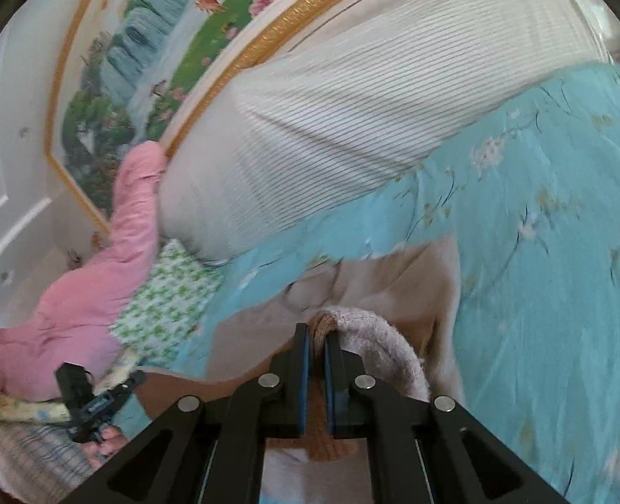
> Estimate how far from the lens the surface at (241,241) is. Measure in centimeters. Digits only.
69.0
> Compute the depth of the surface at (392,429) in camera coordinates. Measure in centimeters. Digits only.
5.5
> Depth of the surface at (335,356) from the viewer in centimeters? Digits only.
9.2
> What's the camera's distance to the surface at (384,284) in centimeters? Digits only.
30.5
> Tell me the distance from the viewpoint to the surface at (114,130). Measure in centimeters. Digits only.
78.3
> For my depth test, please say which of the surface at (163,172) and the surface at (502,163) is the farther object.
surface at (163,172)
